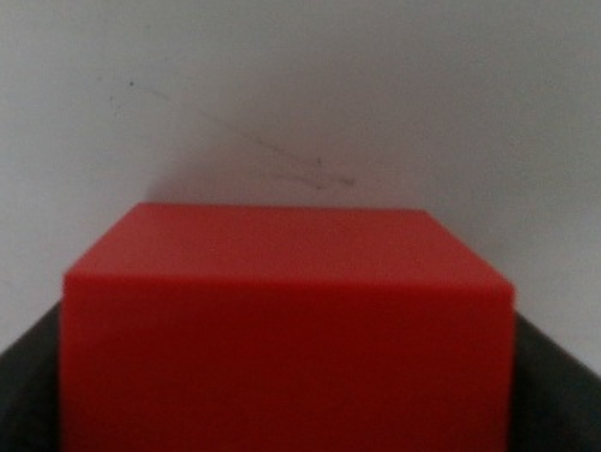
- The red cube at (287, 332) - up or down from the gripper axis in the wrist image?
- up
